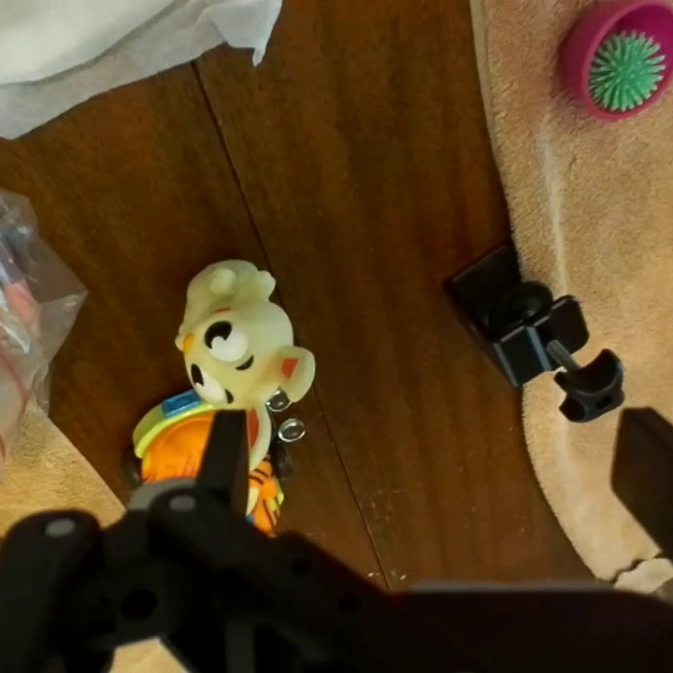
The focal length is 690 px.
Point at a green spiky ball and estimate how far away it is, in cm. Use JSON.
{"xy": [627, 59], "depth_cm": 34.7}
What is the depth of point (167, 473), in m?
0.394
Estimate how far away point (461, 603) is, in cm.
9.4
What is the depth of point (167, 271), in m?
0.377
